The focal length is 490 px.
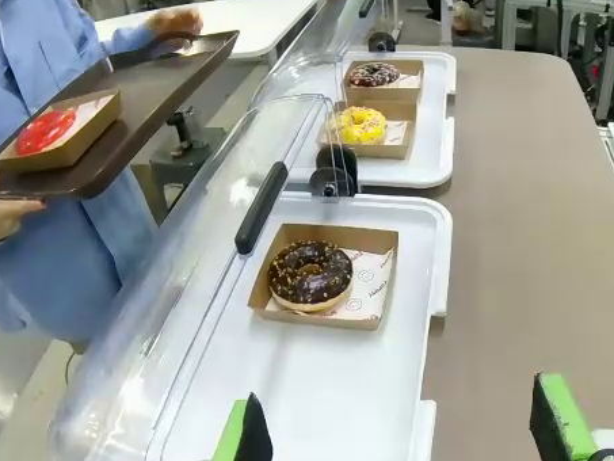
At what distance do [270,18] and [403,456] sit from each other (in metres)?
1.362

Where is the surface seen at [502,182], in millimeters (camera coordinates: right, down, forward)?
(298, -76, 711)

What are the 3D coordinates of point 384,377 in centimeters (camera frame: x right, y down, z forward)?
(7.4, 14.2, 45.5)

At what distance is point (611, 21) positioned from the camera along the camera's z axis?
2246mm

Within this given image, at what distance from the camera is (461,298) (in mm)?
548

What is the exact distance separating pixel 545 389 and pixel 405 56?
3.083 ft

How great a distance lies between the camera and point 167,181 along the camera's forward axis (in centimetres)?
180.9

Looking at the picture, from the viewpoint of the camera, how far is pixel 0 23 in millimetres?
497

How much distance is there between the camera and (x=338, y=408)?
431 mm

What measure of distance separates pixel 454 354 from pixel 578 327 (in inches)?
6.14

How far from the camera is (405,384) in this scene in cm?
44.7

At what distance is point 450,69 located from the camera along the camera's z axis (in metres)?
0.914

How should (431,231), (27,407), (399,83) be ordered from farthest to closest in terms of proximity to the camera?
(27,407) → (399,83) → (431,231)

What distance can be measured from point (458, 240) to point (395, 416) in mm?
285

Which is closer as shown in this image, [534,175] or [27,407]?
[534,175]

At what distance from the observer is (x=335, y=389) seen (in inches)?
17.63

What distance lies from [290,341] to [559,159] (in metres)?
0.559

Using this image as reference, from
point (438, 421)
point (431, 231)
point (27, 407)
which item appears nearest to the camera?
point (438, 421)

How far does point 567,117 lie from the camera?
83.4cm

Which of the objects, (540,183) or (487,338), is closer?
(487,338)

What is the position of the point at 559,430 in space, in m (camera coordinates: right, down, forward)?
(0.059, 0.047, 0.098)

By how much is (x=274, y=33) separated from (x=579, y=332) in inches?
44.77

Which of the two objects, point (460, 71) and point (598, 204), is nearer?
point (598, 204)
